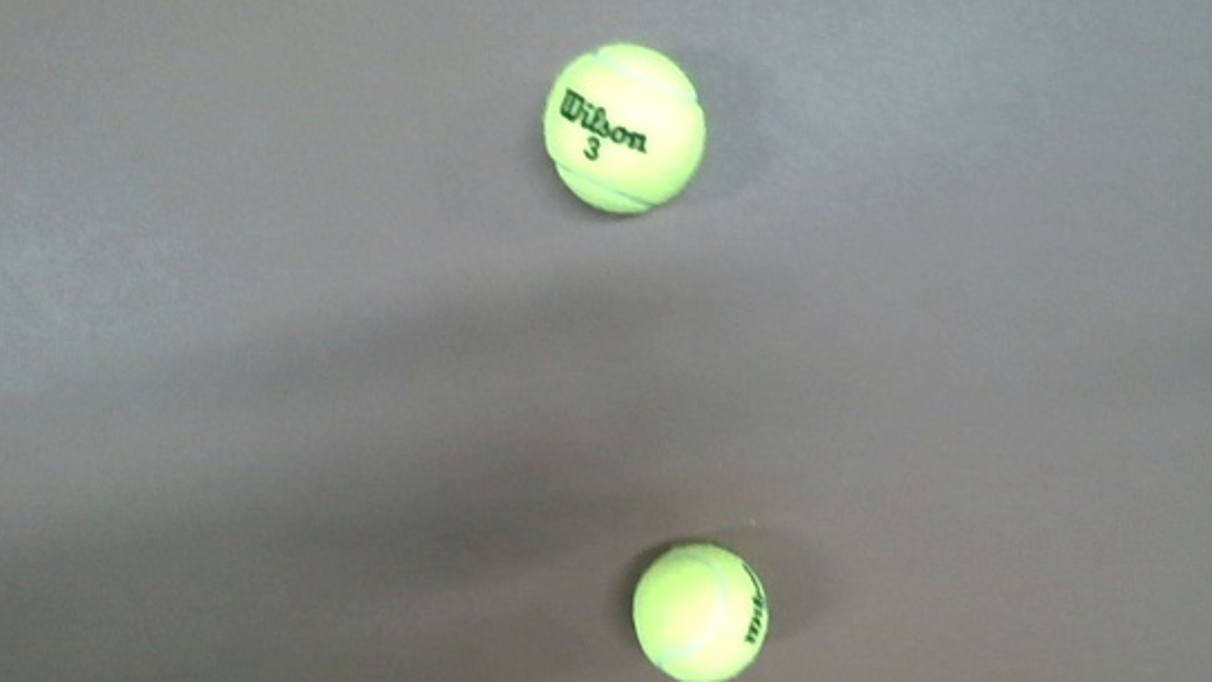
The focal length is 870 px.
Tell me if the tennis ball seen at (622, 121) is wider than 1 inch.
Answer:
Yes.
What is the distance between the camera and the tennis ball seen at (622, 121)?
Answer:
The estimated depth of the tennis ball seen at (622, 121) from the camera is 13.5 inches.
